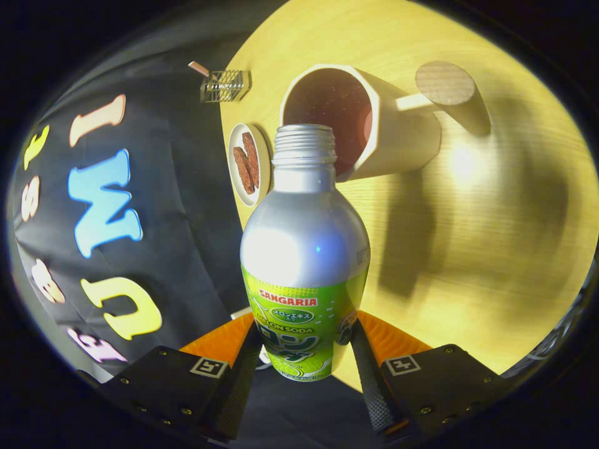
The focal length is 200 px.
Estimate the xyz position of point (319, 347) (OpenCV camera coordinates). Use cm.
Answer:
(1.0, 7.9, 9.5)

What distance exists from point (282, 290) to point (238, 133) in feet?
1.52

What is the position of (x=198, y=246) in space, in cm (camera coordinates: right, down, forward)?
(-33.2, 7.7, 60.8)

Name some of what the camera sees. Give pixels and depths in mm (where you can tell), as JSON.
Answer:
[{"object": "wooden table", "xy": [493, 250]}, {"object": "bottle", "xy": [304, 250], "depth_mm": 74}, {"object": "cup", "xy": [359, 125], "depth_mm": 173}]

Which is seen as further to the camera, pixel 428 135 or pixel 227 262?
pixel 227 262

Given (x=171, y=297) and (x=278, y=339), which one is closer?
(x=278, y=339)

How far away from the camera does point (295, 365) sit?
10.3 cm

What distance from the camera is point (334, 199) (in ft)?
0.28

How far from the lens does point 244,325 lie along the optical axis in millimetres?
113

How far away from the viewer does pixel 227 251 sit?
65.7cm

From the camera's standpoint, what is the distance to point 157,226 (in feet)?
1.77

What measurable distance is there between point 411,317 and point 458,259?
12.1cm

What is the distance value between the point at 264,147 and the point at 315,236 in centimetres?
33.3

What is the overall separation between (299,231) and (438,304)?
22.2 centimetres

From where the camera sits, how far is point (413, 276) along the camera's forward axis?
0.679ft

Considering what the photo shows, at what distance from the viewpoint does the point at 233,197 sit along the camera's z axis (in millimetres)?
661

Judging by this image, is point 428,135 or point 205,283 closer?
point 428,135

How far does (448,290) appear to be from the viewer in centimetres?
17.1
